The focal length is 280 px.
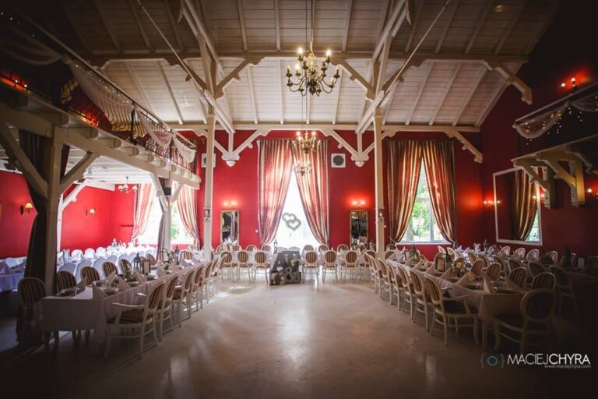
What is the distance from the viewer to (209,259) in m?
8.56

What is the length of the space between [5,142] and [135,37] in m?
6.21

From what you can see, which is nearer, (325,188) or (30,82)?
(30,82)

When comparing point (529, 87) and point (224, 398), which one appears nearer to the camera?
point (224, 398)

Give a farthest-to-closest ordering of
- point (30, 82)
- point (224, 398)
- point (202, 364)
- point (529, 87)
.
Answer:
1. point (529, 87)
2. point (30, 82)
3. point (202, 364)
4. point (224, 398)

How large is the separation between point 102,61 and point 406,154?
36.7 feet

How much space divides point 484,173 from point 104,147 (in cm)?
1279

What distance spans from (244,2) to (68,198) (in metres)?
7.98

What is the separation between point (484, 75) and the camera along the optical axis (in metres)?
9.89

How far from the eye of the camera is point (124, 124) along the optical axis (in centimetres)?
759

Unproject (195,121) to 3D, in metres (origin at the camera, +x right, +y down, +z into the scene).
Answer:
(-4.24, -3.22, 11.59)

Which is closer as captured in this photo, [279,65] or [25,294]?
[25,294]

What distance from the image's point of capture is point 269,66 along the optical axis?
31.1ft

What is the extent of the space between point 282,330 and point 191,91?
351 inches

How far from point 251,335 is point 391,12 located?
8502 millimetres

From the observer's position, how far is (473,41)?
858cm

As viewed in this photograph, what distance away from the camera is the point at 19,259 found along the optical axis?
7066mm

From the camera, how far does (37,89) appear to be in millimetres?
4738

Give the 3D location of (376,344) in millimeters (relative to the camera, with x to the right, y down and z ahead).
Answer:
(1135, 2127, 4129)

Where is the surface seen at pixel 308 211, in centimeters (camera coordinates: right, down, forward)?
(40, 49, 1152)

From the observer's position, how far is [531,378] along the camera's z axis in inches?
127

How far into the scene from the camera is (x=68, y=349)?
4.01 meters

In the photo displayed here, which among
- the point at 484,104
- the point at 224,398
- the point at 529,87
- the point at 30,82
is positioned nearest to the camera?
the point at 224,398
